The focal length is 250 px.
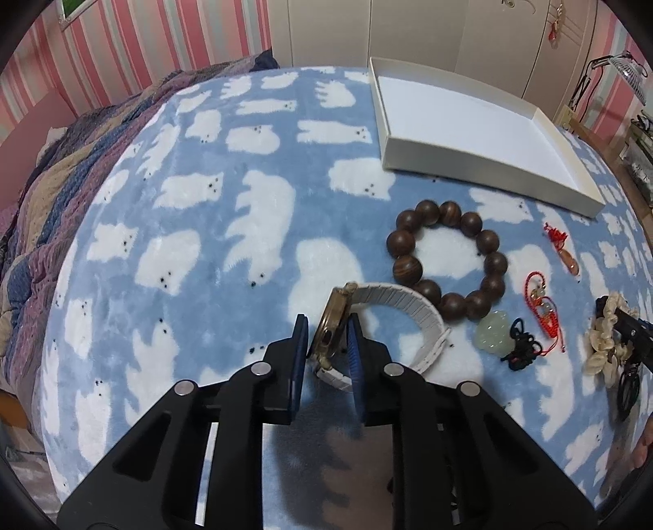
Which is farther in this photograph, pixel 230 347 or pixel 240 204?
pixel 240 204

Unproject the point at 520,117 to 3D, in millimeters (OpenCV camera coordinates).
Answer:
(350, -259, 297)

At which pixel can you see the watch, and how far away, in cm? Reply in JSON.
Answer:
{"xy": [332, 334], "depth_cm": 11.5}

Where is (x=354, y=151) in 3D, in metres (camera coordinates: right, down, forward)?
(0.026, -0.102, 0.219)

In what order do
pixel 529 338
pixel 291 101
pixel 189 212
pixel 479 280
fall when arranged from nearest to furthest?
pixel 529 338 → pixel 479 280 → pixel 189 212 → pixel 291 101

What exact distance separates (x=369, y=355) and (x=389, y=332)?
6.1 cm

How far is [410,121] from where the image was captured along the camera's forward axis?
0.249 meters

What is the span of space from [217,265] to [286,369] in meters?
0.108

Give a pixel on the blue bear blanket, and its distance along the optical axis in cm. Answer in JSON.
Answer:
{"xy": [204, 228], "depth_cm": 17.7}

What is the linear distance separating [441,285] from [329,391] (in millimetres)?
100

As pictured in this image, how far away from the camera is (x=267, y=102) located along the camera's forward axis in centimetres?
26.5

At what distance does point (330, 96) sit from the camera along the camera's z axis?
10.69 inches

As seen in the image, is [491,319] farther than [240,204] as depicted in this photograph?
No

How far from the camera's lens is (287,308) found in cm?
15.1

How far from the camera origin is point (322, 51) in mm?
775

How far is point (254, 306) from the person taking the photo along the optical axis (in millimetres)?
151

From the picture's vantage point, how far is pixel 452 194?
0.650 feet

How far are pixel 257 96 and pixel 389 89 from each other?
0.599 ft

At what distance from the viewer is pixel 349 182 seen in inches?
7.92
